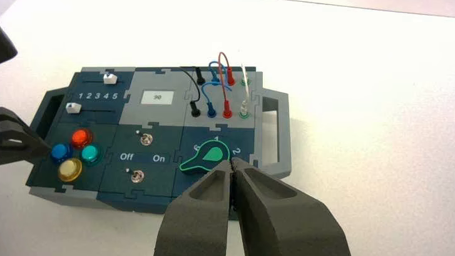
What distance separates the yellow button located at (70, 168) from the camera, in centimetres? 35.8 cm
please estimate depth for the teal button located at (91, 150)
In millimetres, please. 367 mm
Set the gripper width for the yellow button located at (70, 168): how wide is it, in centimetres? 3.3 cm
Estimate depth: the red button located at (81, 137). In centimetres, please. 38.0 cm
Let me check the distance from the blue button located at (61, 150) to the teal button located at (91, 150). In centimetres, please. 4.6 cm
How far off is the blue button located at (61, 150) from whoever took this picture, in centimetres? 37.4 cm
